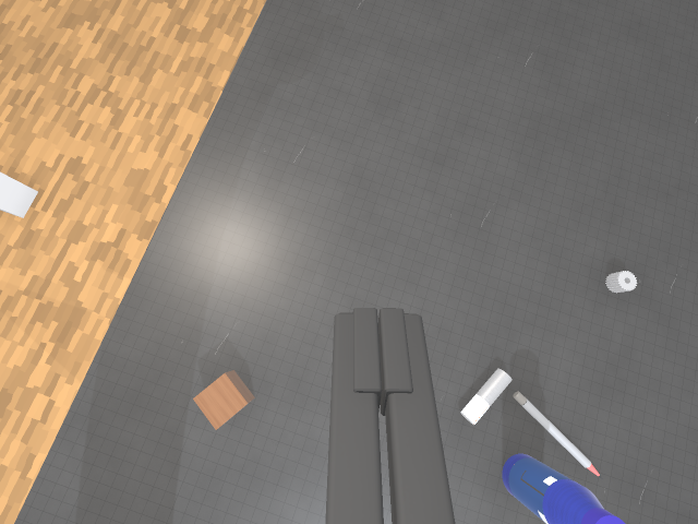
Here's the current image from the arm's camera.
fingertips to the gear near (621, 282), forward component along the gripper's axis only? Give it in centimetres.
Approx. 21.7 cm
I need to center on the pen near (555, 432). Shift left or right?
Right
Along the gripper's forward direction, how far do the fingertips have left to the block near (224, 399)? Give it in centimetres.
Approx. 8.7 cm
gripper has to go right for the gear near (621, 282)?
Yes
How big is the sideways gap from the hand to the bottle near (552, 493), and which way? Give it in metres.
Right 0.166 m
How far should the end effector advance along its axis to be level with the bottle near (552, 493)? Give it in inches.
Approx. 0.4 in
